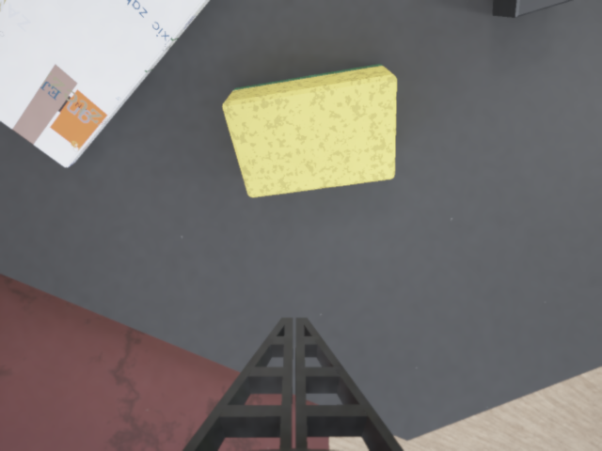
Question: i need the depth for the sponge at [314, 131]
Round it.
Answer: 19 centimeters from the camera.

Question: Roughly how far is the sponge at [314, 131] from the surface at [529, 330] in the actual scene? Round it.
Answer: ~35 centimeters

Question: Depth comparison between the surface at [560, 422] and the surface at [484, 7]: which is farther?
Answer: The surface at [560, 422] is deeper.

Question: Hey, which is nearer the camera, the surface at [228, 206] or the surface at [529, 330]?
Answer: The surface at [228, 206].

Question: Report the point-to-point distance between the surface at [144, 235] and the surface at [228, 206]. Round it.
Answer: Roughly 8 centimeters.

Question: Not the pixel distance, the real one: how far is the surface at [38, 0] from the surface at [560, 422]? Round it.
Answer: Estimated: 301 centimeters.

